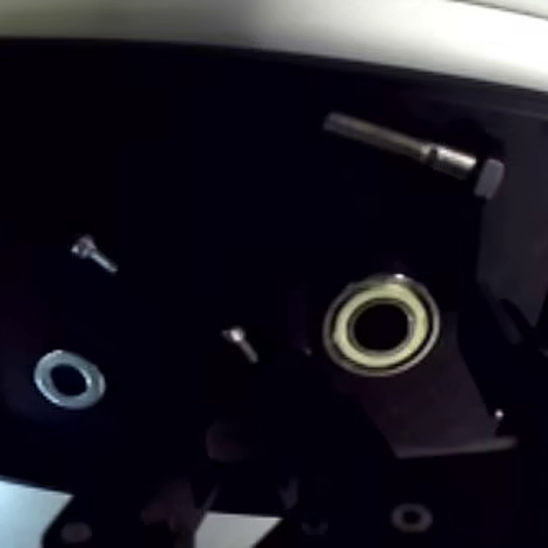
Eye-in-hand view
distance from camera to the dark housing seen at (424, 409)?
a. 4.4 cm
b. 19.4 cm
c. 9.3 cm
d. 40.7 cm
b

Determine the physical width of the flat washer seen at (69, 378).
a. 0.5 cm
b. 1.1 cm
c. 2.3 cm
c

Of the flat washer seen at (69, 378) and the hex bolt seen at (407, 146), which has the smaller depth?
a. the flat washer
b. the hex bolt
b

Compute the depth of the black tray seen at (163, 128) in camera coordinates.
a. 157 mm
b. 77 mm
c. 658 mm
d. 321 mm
a

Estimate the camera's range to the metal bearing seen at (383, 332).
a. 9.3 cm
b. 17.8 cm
b

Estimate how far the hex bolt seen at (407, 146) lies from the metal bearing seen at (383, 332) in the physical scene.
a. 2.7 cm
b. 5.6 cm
b

